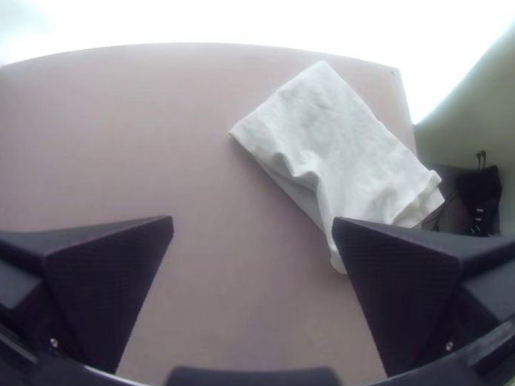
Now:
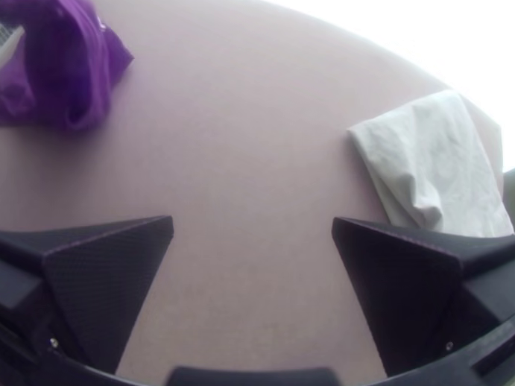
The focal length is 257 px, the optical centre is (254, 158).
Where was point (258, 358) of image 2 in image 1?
[218, 328]
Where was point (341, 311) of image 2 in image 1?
[268, 275]
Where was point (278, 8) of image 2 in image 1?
[161, 46]
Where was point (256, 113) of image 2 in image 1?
[158, 144]
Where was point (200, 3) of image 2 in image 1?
[100, 64]
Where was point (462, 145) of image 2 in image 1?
[335, 108]
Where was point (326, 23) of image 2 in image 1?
[201, 44]
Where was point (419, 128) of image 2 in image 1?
[287, 109]
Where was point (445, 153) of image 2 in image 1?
[318, 120]
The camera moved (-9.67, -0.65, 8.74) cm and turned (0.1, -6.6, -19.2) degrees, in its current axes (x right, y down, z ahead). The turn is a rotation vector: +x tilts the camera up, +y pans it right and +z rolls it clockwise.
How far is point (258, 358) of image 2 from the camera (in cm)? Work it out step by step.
Same point in image 1: (218, 328)
Lens distortion: too large to triangulate
Estimated depth ≈ 22.0 cm
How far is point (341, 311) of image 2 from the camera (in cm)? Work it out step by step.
Same point in image 1: (268, 275)
Lens distortion: too large to triangulate
Estimated depth ≈ 24.0 cm
